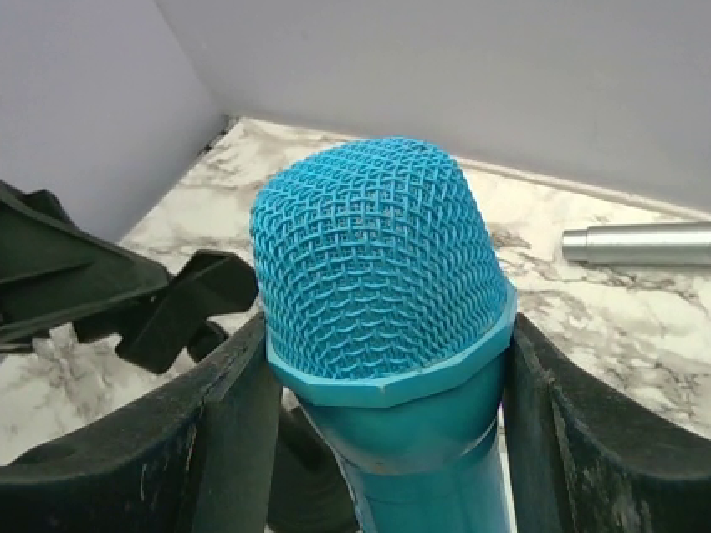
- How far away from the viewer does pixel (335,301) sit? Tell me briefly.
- That's 10.9 cm.
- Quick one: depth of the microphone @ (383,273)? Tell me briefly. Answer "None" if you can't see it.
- Close to 10.7 cm.
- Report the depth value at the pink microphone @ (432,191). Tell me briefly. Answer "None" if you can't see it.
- None
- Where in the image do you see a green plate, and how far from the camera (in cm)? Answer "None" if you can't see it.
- None
